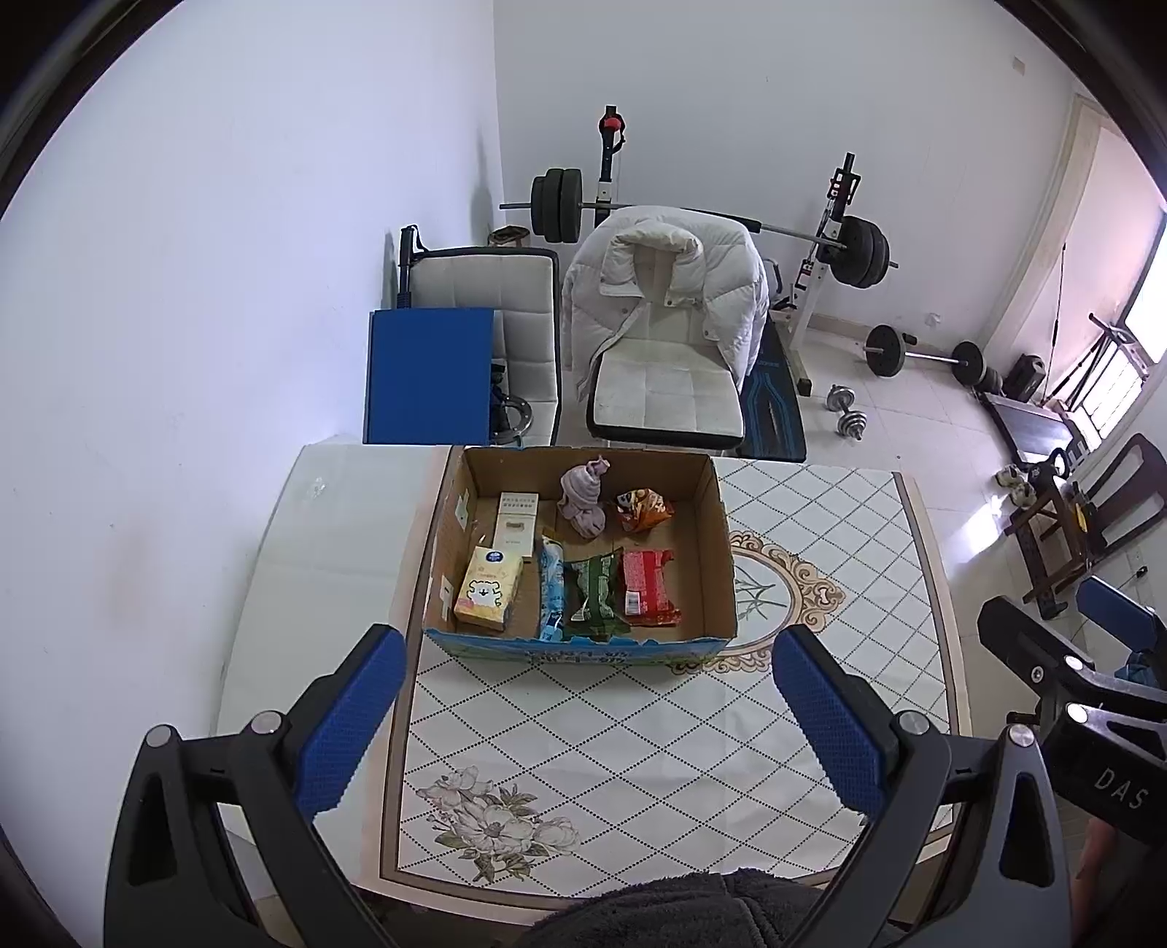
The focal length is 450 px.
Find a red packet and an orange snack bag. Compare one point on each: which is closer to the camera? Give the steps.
Red packet: pixel (648, 587), depth ≈ 54.1 cm
Orange snack bag: pixel (642, 508), depth ≈ 60.0 cm
Depths: 54.1 < 60.0
Closer to the camera: red packet
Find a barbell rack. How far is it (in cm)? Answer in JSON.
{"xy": [831, 242], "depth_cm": 143.3}
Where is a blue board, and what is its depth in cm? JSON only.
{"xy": [429, 375], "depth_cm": 96.0}
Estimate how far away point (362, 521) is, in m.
0.63
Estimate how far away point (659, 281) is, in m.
1.17
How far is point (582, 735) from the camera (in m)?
0.48
